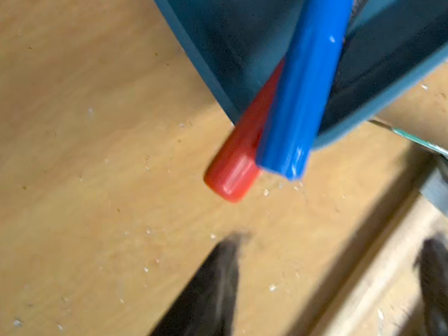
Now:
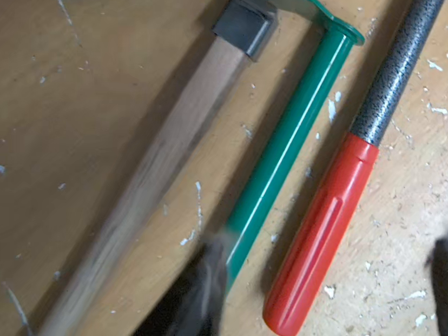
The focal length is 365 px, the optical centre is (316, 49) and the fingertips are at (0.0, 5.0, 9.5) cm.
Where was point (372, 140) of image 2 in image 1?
out of view
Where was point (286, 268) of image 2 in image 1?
out of view
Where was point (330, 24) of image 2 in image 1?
out of view
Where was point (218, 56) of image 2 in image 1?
[421, 213]
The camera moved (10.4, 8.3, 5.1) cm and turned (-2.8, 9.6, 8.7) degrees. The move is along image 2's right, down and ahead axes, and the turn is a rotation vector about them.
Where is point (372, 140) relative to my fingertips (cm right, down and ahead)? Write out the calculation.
Match in image 1: out of view, so can't triangulate
Depth ≈ 22.5 cm
Right of the camera ≈ 3.5 cm
Down from the camera ≈ 5.3 cm
From the fingertips = (right, down, depth) − fingertips = (3.5, 5.3, 22.5) − (0.0, 5.0, 9.5) = (3.5, 0.3, 13.0) cm
Between the fingers? no
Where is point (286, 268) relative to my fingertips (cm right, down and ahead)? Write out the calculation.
Match in image 1: out of view, so can't triangulate
Depth ≈ 21.8 cm
Right of the camera ≈ -1.8 cm
Down from the camera ≈ 12.3 cm
From the fingertips = (right, down, depth) − fingertips = (-1.8, 12.3, 21.8) − (0.0, 5.0, 9.5) = (-1.8, 7.3, 12.3) cm
Between the fingers? no
